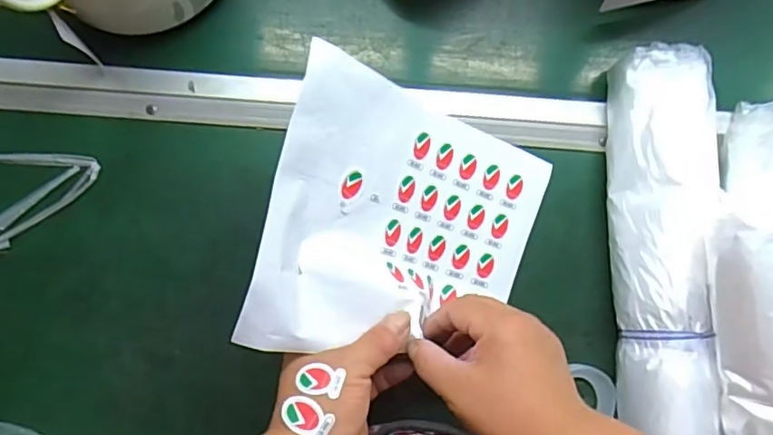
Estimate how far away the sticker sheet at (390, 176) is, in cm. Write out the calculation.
Edges: (331, 42), (249, 347)
Real size: about 22.2 cm
Size in the image = sqrt((331 - 249)^2 + (347 - 42)^2) = 316 px
Focal length: about 570 px
Depth = focal length * real size / size in the image = 570 * 22.2 / 316 = 40.0 cm
